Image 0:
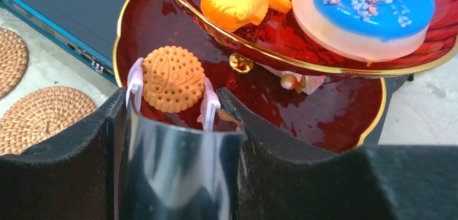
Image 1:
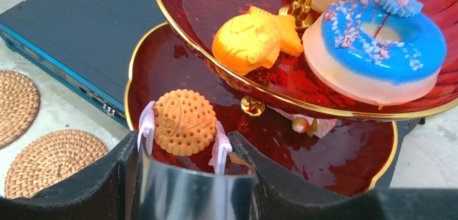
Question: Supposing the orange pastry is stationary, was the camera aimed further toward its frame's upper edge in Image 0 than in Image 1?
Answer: no

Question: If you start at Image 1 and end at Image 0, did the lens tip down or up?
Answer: down

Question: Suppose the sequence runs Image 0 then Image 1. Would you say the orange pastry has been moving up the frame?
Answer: no

